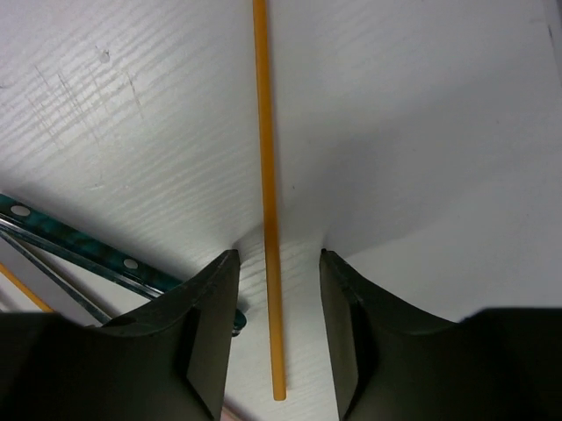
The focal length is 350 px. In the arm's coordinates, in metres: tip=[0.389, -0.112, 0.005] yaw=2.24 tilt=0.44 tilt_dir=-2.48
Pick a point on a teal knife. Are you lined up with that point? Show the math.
Teal knife: at (79, 250)
Where the gripper would land: (278, 257)
Offset right in the picture: about -0.079 m
Offset up in the picture: about 0.010 m
Picture right, in the arm's axes = (cos(yaw), sin(yaw)) = (cos(2.24), sin(2.24)) = (-0.620, 0.784)
Picture up, in the arm's axes = (-sin(yaw), cos(yaw)) = (-0.784, -0.620)
Move = offset right * picture right + offset up * picture up = -0.079 * (-0.620, 0.784) + 0.010 * (-0.784, -0.620) = (0.041, -0.068) m
Target = tip + move = (0.389, -0.112) + (0.041, -0.068) = (0.430, -0.180) m
Length of the move = sqrt(0.041^2 + (-0.068)^2) = 0.079 m
Lined up (within 0.02 m)? 0.079 >= 0.02, so no
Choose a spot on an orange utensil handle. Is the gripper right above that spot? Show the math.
Orange utensil handle: at (267, 202)
Where the gripper would land: (278, 257)
Offset right in the picture: about -0.004 m
Offset up in the picture: about 0.026 m
Picture right, in the arm's axes = (cos(yaw), sin(yaw)) = (cos(2.24), sin(2.24)) = (-0.620, 0.784)
Picture up, in the arm's axes = (-sin(yaw), cos(yaw)) = (-0.784, -0.620)
Move = offset right * picture right + offset up * picture up = -0.004 * (-0.620, 0.784) + 0.026 * (-0.784, -0.620) = (-0.018, -0.019) m
Target = tip + move = (0.389, -0.112) + (-0.018, -0.019) = (0.371, -0.131) m
Length of the move = sqrt((-0.018)^2 + (-0.019)^2) = 0.026 m
Lined up (within 0.02 m)? 0.026 >= 0.02, so no
